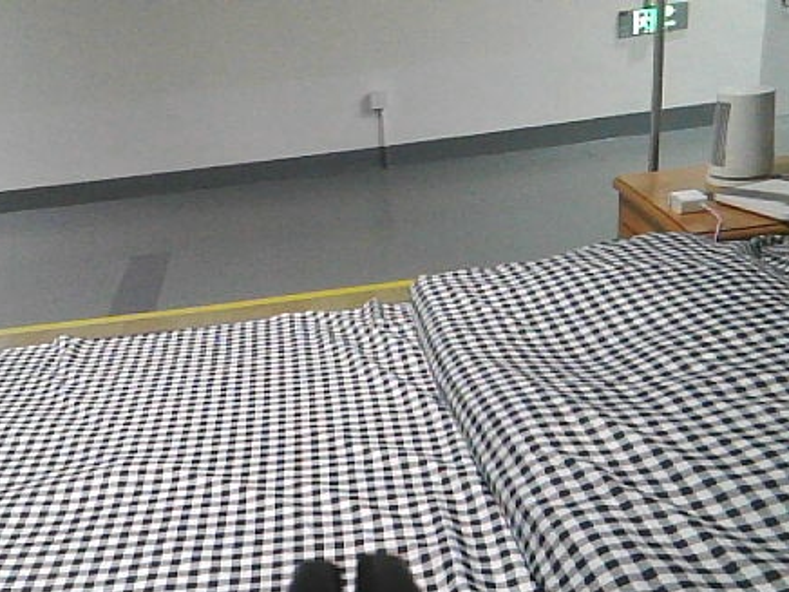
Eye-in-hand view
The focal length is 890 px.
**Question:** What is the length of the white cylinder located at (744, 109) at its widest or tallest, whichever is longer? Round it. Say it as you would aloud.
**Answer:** eighteen centimetres

